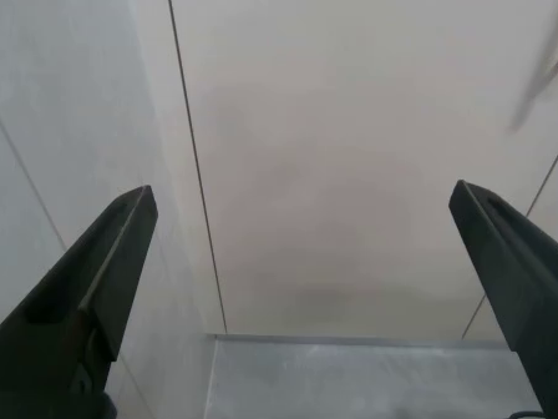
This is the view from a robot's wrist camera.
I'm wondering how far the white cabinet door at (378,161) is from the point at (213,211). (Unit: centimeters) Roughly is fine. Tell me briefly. Around 27 cm, point to point.
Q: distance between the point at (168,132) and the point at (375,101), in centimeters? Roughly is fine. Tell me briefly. Best guess: 28 cm.
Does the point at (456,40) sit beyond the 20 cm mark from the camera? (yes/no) Yes.
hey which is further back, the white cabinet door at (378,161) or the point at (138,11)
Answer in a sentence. That would be the white cabinet door at (378,161).
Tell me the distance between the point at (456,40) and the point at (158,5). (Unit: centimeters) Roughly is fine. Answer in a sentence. I'd say 35 cm.
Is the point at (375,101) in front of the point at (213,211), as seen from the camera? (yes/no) Yes.
